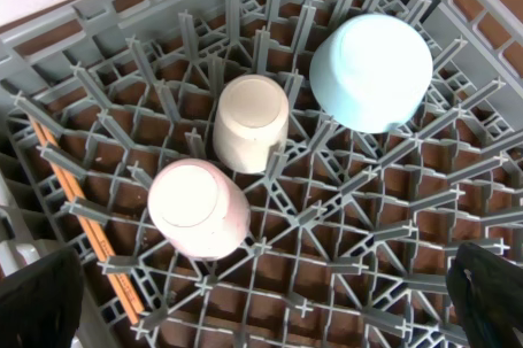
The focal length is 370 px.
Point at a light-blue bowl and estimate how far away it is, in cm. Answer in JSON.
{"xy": [371, 61], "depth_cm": 33.6}
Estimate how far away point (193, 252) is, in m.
0.272
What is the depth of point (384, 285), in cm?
36.2
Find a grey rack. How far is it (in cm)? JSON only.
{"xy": [116, 68], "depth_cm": 41.3}
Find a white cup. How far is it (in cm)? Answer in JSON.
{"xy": [252, 118], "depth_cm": 29.8}
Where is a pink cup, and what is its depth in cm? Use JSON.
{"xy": [198, 202], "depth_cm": 25.2}
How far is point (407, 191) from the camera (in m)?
0.390
